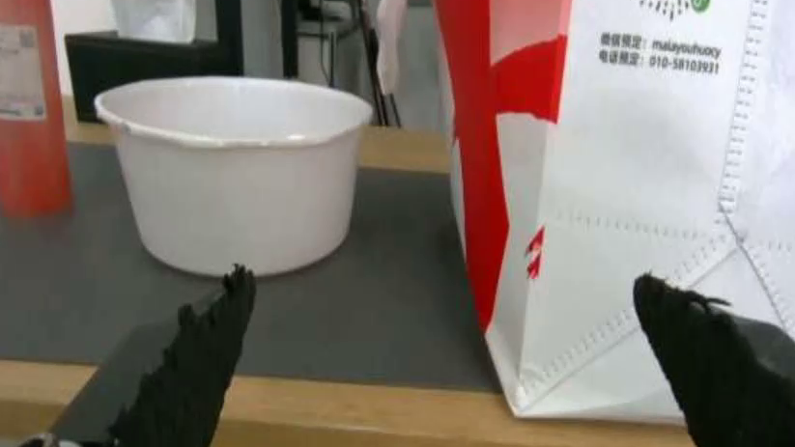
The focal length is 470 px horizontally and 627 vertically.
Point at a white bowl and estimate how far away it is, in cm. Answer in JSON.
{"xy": [241, 164], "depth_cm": 33.8}
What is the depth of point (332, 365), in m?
0.321
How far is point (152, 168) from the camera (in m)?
0.345
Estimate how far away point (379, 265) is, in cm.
43.6
